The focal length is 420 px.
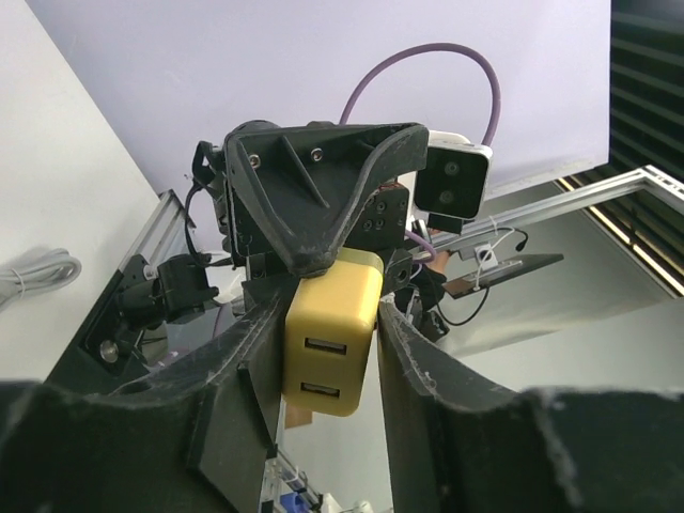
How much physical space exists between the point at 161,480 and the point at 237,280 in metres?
0.506

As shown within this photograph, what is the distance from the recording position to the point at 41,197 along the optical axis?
0.508m

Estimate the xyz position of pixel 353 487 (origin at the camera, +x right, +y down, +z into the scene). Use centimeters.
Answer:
(3.6, 124.0, 226.5)

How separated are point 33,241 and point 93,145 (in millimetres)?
223

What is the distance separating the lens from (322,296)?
4.99 inches

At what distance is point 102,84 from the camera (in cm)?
68.6

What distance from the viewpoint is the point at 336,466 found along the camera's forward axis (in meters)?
2.393

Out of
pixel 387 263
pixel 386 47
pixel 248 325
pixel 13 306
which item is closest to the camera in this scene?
pixel 248 325

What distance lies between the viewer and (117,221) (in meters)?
0.639

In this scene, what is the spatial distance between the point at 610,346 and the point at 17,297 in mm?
2993

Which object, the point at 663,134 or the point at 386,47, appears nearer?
the point at 386,47

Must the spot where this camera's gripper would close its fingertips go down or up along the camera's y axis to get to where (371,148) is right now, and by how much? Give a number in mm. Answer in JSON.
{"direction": "up", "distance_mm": 68}

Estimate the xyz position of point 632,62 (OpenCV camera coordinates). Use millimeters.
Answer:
(1652, -1145, 2393)

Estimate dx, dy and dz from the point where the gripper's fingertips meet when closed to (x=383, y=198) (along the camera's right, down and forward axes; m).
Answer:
(0.025, -0.051, 0.083)

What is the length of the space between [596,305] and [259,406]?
3.286 meters

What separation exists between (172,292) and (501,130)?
28.03 inches

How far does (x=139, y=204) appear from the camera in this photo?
711mm

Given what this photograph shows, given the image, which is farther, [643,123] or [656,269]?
[656,269]

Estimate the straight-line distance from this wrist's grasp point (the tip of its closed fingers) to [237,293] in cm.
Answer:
43.0

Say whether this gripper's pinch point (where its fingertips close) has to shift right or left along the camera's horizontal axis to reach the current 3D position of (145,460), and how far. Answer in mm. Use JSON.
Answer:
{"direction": "left", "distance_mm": 20}

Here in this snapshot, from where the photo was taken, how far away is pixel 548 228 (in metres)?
3.655

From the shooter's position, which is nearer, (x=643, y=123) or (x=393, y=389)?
(x=393, y=389)

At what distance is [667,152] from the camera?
242.1cm

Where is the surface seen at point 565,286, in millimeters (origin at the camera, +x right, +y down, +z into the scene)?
(1626, 197, 3083)

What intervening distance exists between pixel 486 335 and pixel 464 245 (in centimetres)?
232.7

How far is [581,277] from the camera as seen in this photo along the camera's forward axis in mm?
3102

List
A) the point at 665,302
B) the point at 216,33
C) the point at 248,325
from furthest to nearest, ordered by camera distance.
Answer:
the point at 665,302 → the point at 216,33 → the point at 248,325
